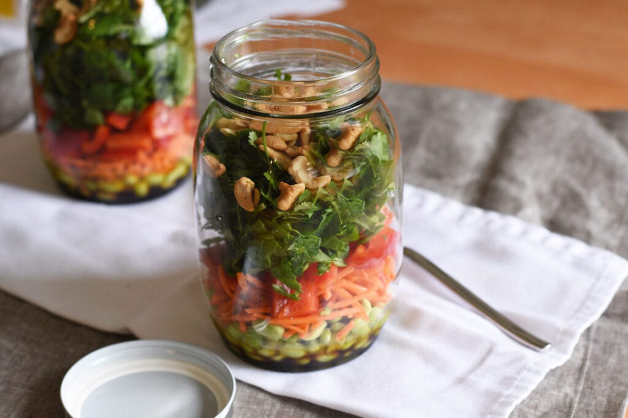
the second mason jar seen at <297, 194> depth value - 0.487 meters.
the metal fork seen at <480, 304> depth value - 0.588 meters.
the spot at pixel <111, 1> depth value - 0.621 meters.
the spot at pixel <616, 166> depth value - 0.722 meters.
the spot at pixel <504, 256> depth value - 0.632 meters.
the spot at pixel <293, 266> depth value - 0.505 meters.
